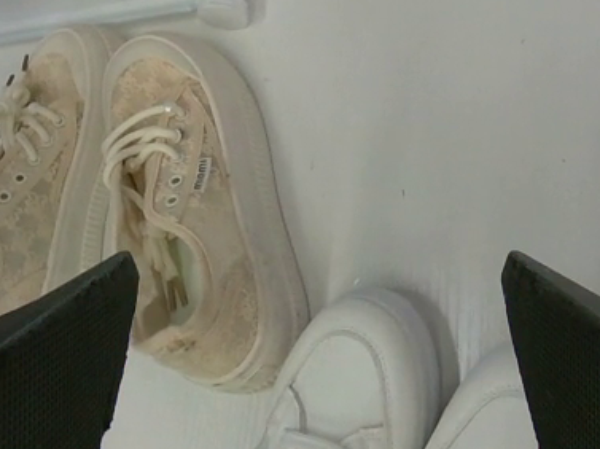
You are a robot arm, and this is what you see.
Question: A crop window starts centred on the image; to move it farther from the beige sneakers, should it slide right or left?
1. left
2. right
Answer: 2.

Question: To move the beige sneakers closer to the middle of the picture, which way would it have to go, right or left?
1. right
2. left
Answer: 1.

